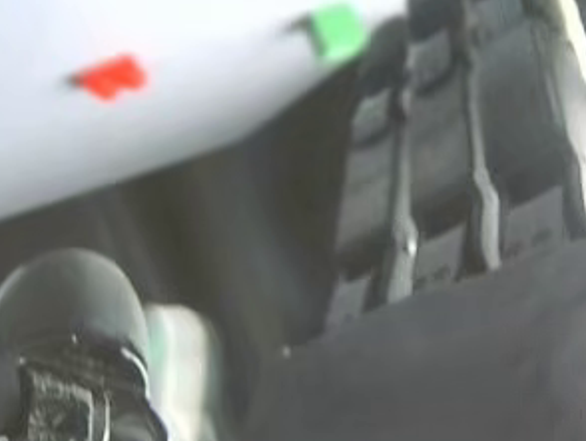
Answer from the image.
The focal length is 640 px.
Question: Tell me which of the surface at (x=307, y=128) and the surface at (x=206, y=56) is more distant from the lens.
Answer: The surface at (x=307, y=128)

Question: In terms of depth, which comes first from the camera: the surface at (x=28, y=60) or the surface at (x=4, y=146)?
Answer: The surface at (x=28, y=60)

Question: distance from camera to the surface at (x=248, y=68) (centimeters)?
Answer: 53.3 cm

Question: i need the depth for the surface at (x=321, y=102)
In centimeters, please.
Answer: 77.8 cm

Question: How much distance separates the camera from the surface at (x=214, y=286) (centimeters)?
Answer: 88.1 cm

